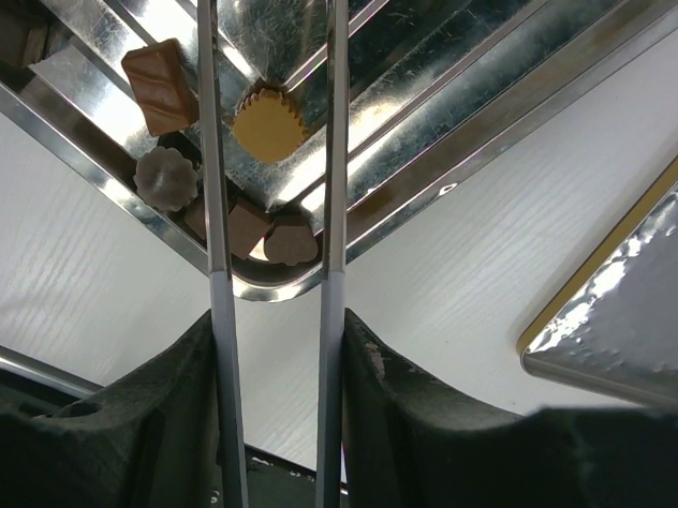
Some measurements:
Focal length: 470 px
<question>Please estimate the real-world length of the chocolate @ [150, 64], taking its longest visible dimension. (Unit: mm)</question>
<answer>34 millimetres, roughly.</answer>
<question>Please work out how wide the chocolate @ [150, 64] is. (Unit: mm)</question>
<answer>Somewhere near 22 millimetres.</answer>
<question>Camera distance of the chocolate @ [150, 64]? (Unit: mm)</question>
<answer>The chocolate @ [150, 64] sits about 183 millimetres away.</answer>
